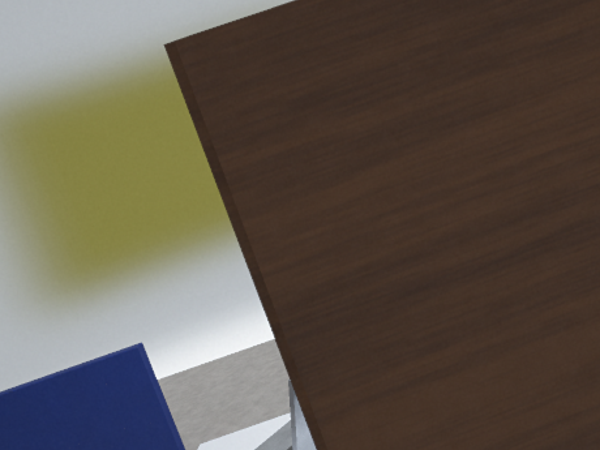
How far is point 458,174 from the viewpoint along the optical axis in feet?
1.583

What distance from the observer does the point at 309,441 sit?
1032 mm

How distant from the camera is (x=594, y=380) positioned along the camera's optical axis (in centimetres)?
49.8

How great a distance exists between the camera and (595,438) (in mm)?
502

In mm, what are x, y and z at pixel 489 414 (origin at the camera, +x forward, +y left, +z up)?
(499, -130, -130)

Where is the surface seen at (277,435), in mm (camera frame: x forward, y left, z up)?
(1288, 38, -364)

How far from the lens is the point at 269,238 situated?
0.483 meters

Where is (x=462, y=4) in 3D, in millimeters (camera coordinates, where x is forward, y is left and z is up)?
(472, -105, 143)

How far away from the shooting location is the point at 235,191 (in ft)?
1.575

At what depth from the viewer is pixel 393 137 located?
479mm

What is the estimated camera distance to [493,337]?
494mm

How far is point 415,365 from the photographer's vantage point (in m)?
0.494
